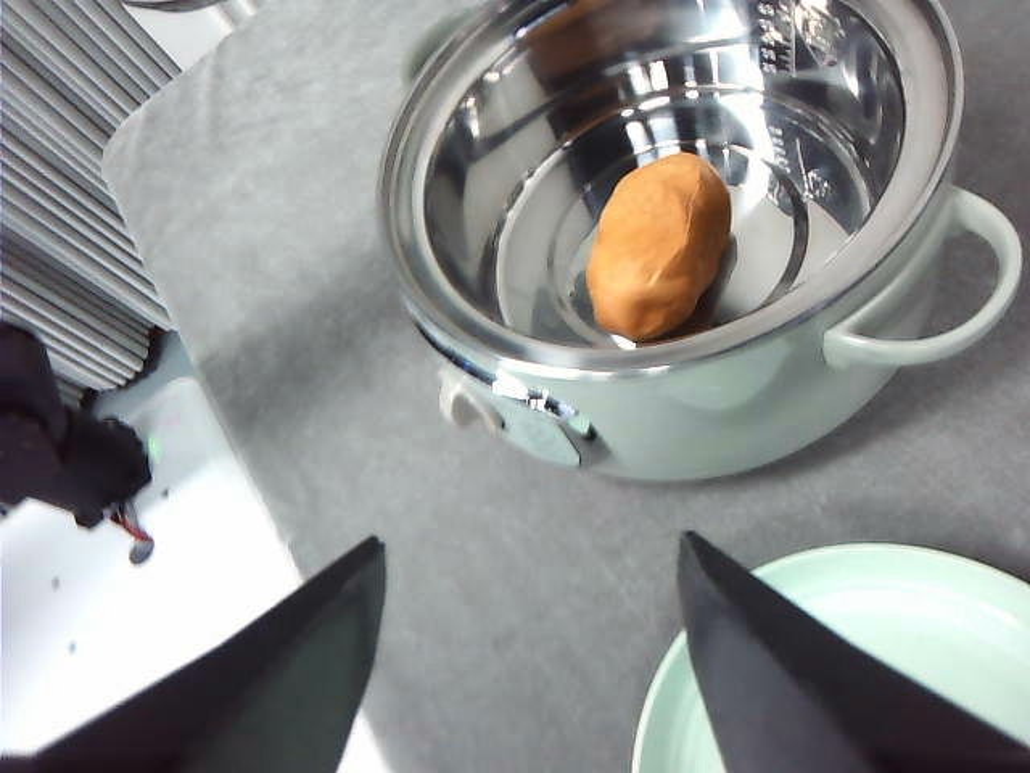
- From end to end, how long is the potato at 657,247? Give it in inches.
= 3.6
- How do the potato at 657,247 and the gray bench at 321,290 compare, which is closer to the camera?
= potato
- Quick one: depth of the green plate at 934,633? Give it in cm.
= 30.3
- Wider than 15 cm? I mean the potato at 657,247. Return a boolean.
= False
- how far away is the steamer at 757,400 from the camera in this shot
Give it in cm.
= 27.7
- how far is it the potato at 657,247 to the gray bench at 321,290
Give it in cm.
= 28.2
